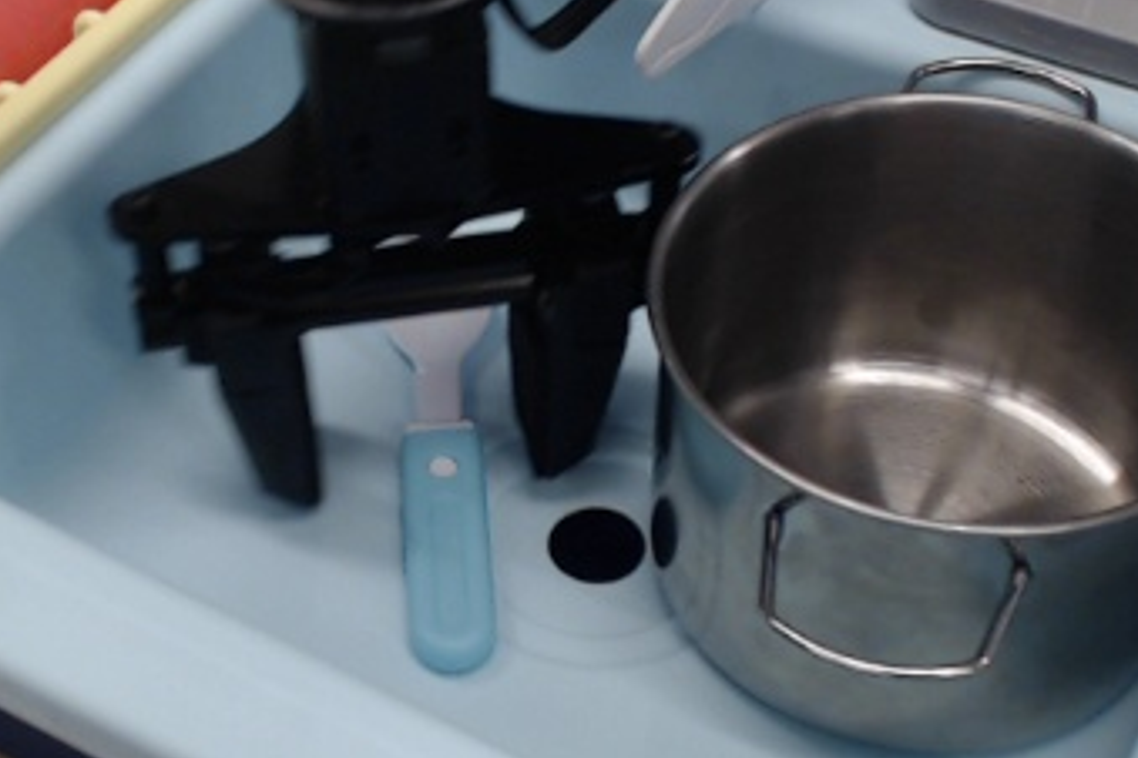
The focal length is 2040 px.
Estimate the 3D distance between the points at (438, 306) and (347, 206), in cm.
3.4
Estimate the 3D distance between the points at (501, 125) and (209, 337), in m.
0.064
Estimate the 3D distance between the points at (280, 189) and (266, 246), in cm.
2.0
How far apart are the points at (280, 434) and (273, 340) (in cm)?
2.3
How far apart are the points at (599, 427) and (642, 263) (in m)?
0.033
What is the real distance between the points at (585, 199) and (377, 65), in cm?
5.6
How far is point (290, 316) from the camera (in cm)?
35.4
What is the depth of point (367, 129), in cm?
33.2
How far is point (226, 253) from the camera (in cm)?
35.7
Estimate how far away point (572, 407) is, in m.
0.375
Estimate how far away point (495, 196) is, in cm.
34.7
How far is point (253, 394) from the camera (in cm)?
36.2
